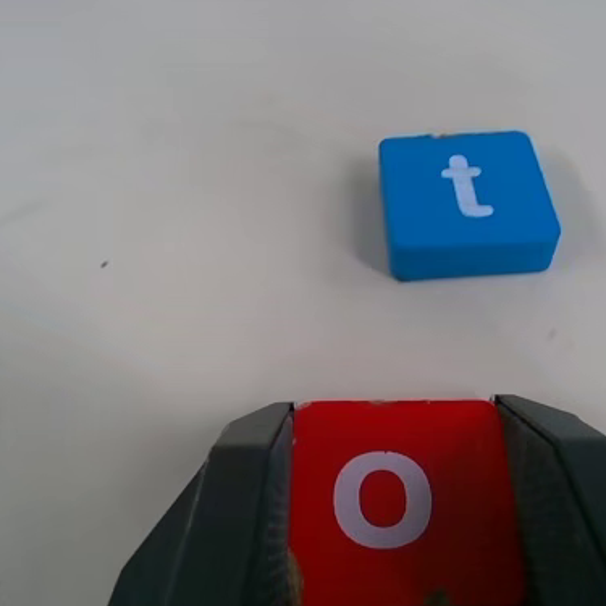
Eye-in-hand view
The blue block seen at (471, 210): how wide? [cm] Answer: 3.2 cm
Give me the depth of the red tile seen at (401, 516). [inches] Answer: 3.5 in
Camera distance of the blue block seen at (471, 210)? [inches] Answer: 4.7 in
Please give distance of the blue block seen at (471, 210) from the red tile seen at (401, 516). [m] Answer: 0.062 m
